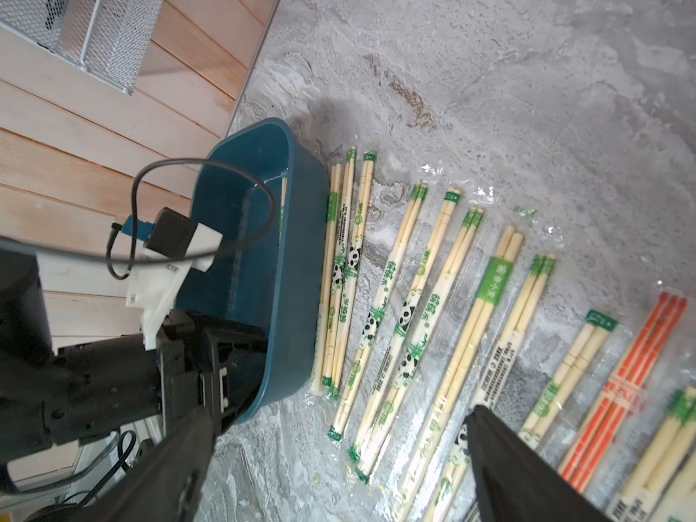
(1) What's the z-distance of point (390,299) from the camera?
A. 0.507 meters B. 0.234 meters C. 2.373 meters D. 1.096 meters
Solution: B. 0.234 meters
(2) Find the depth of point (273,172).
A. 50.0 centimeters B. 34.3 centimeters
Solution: B. 34.3 centimeters
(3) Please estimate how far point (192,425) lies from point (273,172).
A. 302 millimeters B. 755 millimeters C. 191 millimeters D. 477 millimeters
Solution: A. 302 millimeters
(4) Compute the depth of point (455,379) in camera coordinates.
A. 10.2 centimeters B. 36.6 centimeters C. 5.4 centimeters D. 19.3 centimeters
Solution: D. 19.3 centimeters
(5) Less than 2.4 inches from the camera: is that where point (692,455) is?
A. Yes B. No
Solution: B. No
